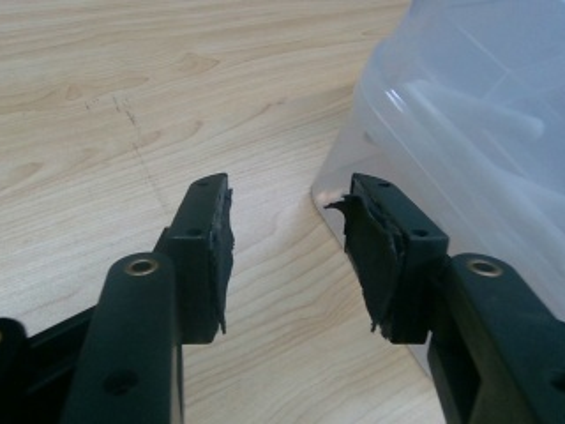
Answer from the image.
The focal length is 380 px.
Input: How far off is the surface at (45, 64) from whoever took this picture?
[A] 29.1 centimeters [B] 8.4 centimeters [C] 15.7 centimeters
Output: [A] 29.1 centimeters
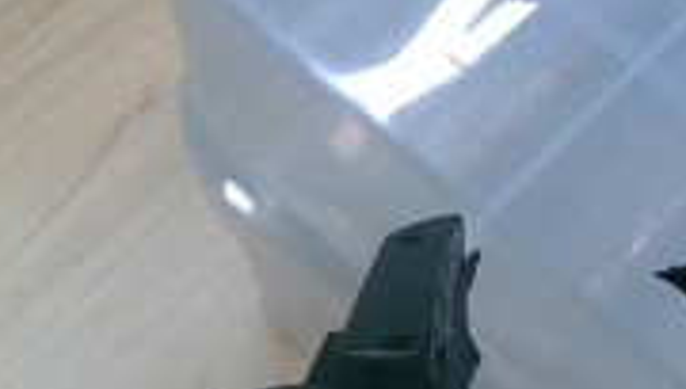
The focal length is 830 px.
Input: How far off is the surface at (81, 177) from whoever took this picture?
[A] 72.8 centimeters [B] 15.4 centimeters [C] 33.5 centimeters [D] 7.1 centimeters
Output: [C] 33.5 centimeters
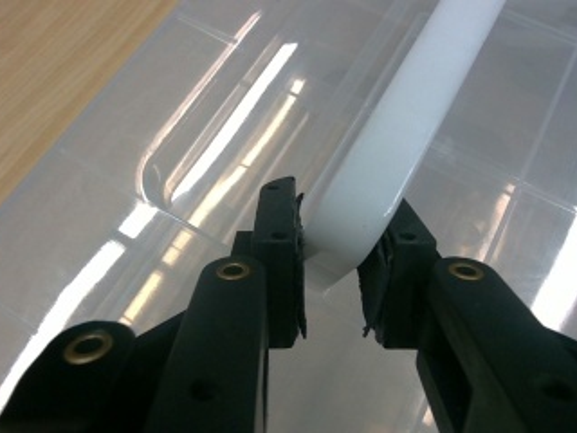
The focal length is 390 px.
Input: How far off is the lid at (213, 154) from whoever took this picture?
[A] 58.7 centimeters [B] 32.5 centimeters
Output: [B] 32.5 centimeters
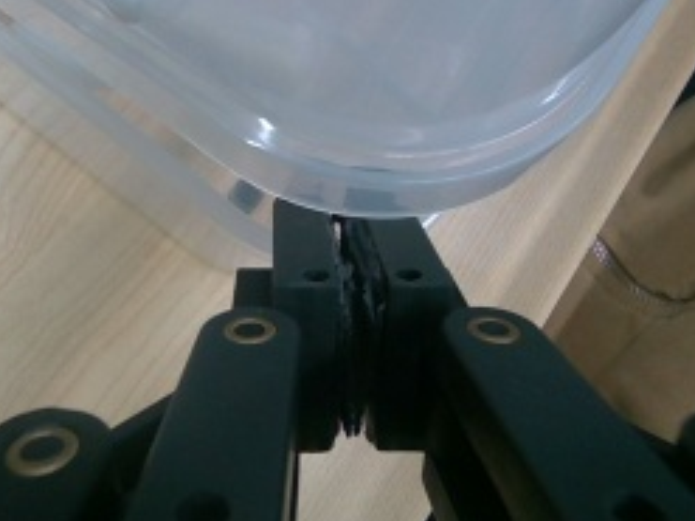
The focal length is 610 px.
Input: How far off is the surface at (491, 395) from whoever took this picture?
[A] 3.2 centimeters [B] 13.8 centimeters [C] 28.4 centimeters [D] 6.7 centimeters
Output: [D] 6.7 centimeters
